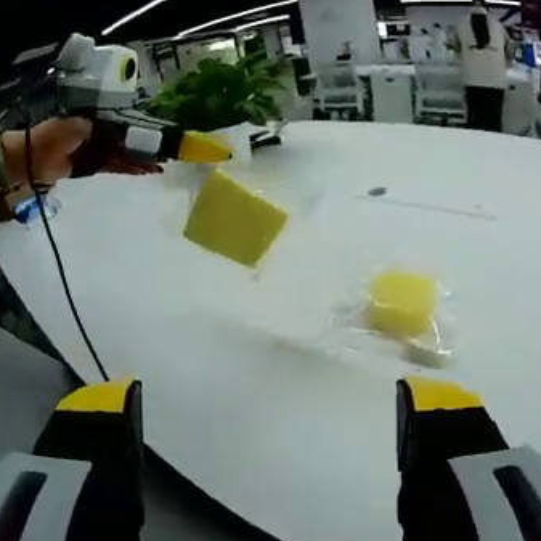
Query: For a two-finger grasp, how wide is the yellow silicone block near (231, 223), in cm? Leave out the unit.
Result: 8
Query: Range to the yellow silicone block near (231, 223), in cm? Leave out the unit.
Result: 33
